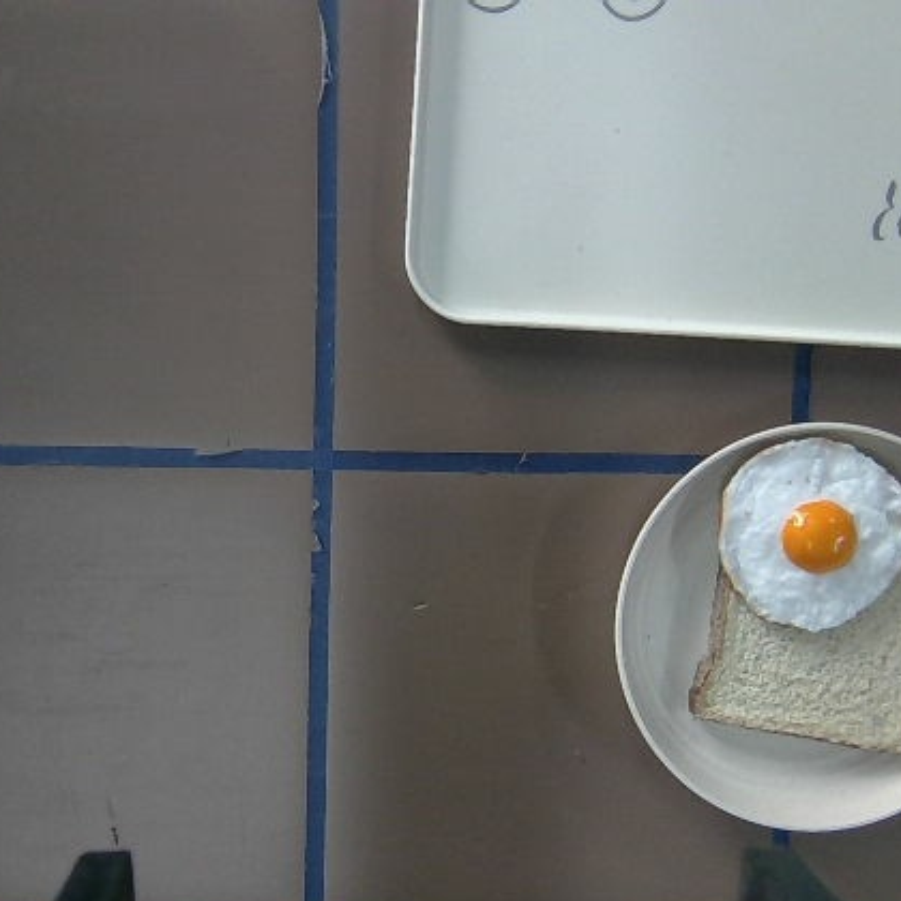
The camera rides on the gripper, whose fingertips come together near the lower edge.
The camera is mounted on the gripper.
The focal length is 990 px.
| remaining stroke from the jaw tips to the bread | 32.6 centimeters |
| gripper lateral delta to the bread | 23.2 centimeters to the right |
